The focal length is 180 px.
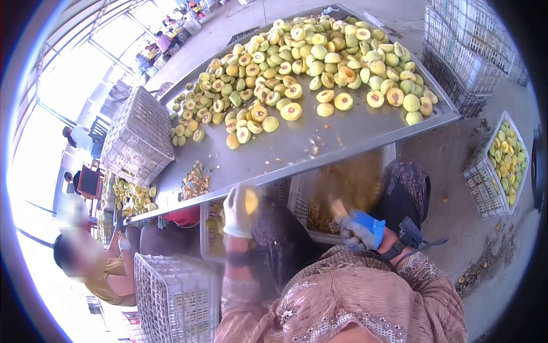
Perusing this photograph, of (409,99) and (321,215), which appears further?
(321,215)

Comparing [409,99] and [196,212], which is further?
[196,212]

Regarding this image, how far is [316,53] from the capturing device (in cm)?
53.4

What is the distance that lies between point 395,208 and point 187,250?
1.016 metres

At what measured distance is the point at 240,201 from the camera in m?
0.370

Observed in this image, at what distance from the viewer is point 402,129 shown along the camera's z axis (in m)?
0.380

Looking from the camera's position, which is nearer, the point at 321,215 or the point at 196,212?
the point at 321,215

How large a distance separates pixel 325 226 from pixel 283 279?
379 mm

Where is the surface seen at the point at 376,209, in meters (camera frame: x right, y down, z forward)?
(0.240, 0.098, 0.374)

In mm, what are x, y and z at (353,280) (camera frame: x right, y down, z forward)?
(143, 209, 261)

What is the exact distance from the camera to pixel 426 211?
1.172ft

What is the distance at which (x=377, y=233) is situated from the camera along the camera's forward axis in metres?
0.304

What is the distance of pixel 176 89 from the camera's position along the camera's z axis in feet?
3.820

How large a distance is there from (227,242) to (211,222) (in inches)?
19.79

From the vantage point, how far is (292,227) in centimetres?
48.1

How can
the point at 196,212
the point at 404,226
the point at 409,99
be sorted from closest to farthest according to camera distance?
the point at 404,226, the point at 409,99, the point at 196,212

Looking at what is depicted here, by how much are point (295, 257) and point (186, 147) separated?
728mm

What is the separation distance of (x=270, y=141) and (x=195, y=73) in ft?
3.462

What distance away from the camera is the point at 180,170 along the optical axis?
76.0 cm

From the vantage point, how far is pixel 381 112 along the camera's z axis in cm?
46.9

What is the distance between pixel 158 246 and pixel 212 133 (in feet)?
2.254

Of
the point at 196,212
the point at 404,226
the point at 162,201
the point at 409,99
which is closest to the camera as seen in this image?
the point at 404,226

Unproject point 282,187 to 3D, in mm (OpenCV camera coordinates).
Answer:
(22, 94, 929)
